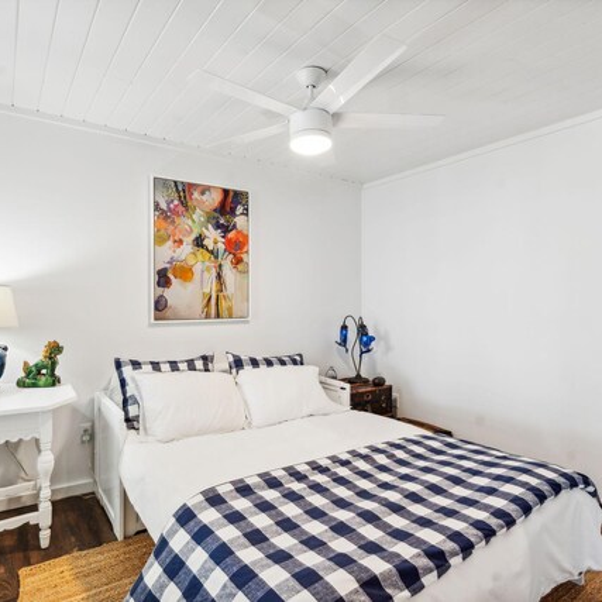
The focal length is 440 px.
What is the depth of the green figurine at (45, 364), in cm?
256.4
